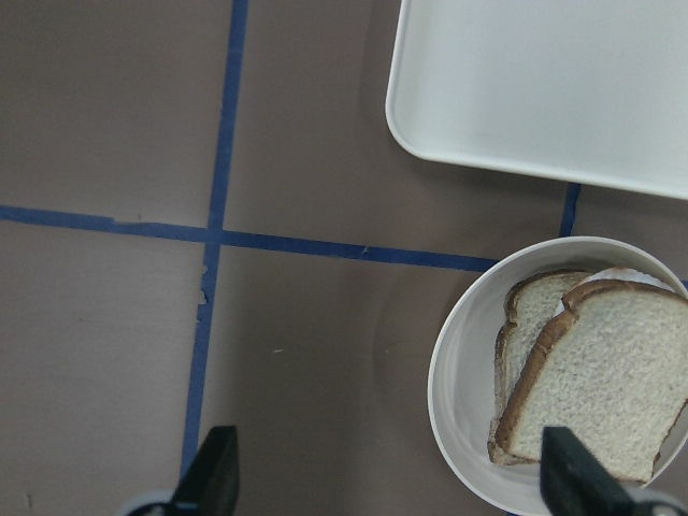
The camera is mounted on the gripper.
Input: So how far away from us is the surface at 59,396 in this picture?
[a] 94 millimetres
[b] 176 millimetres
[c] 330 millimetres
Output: c
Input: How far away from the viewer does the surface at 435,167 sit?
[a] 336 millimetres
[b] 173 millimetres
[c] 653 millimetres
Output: a
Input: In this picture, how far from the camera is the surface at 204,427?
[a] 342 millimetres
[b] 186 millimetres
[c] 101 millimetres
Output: a
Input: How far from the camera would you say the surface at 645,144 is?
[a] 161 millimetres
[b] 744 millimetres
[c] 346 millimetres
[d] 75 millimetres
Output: c
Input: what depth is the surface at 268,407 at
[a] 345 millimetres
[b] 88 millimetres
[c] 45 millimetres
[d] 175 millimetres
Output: a
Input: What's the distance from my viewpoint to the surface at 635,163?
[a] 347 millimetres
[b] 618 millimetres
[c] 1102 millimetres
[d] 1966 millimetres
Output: a
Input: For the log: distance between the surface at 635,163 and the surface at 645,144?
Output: 15 millimetres
